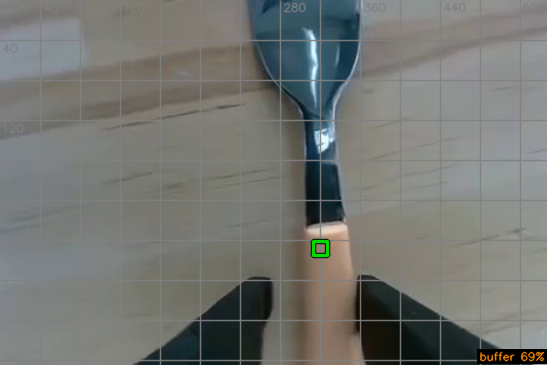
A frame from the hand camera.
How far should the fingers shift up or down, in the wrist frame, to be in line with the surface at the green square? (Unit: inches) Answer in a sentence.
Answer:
In the eye-in-hand camera, the up/down gap between the gripper's aim and the surface at the green square is 0.8 inches up.
